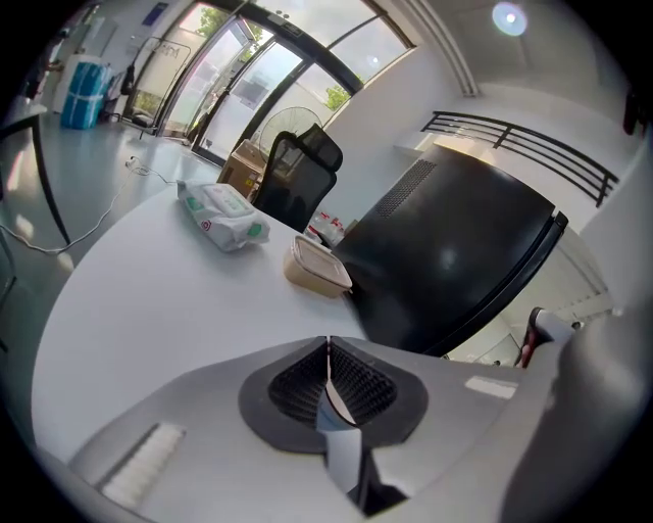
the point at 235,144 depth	1983 mm
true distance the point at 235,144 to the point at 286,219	2324 mm
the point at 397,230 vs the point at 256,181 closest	the point at 397,230
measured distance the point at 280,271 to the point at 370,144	3026 mm
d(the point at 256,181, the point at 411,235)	2130 mm
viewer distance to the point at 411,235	314 mm
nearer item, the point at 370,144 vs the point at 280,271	the point at 280,271
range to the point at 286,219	957 mm
